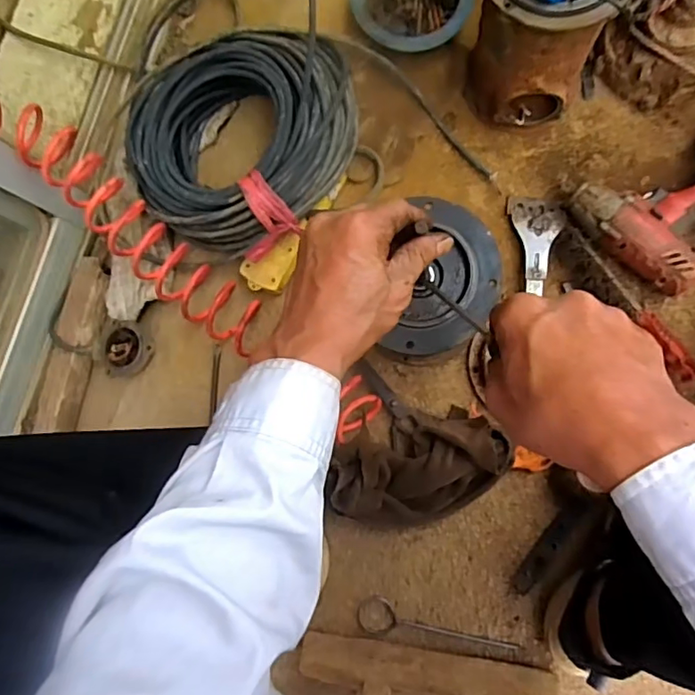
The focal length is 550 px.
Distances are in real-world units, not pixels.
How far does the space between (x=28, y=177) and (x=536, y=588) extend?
0.77 m

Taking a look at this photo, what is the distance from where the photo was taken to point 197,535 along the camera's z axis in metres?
0.27

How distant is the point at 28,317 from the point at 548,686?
77.2 cm

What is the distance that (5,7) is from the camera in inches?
33.09

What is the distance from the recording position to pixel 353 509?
23.67 inches

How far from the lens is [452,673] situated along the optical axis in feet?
2.00

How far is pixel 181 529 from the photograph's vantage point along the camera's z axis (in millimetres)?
264

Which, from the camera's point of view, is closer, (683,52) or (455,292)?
(455,292)

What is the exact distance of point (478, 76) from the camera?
671mm

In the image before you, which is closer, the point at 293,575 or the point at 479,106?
the point at 293,575

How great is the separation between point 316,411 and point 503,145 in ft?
1.72

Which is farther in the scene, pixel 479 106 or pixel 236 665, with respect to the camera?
pixel 479 106

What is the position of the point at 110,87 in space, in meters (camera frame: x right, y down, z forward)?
(-0.346, -0.378, 0.806)

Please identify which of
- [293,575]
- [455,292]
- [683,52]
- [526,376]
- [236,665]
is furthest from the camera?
[683,52]

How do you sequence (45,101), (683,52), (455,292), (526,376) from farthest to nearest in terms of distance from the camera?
(45,101) → (683,52) → (455,292) → (526,376)

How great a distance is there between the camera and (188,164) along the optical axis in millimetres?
723

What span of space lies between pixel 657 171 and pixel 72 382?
2.594ft

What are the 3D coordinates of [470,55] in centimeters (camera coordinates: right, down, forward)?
(14.9, -35.6, 67.4)

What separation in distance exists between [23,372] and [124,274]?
192 mm

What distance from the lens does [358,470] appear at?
2.014 feet

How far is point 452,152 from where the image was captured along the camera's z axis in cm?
69.2

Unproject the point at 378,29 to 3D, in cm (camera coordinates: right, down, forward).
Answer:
(3.9, -40.3, 70.1)

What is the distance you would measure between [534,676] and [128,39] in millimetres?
990
